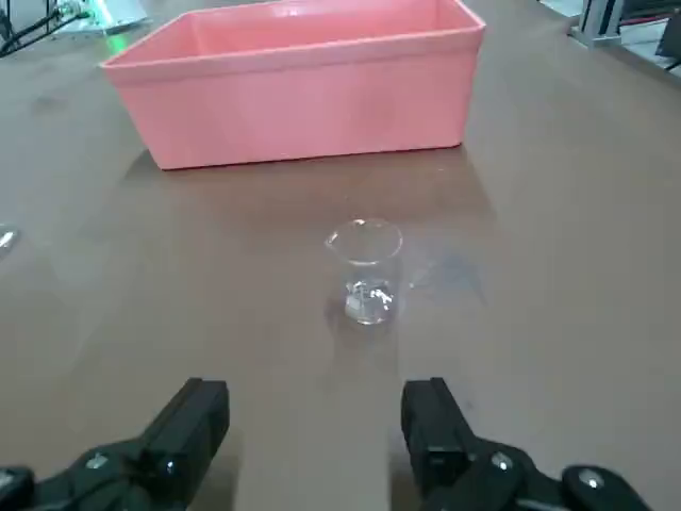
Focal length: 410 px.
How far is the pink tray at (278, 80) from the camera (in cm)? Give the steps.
Actual size ≈ 30.1 cm
Edges: (119, 93), (476, 64)
Size in the image = √((476 - 119)² + (93 - 64)²) = 358 px
Depth = focal length · actual size / size in the image = 410 · 30.1 / 358 = 34.5 cm
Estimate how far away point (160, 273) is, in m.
0.290
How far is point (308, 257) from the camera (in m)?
0.288
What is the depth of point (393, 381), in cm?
20.7
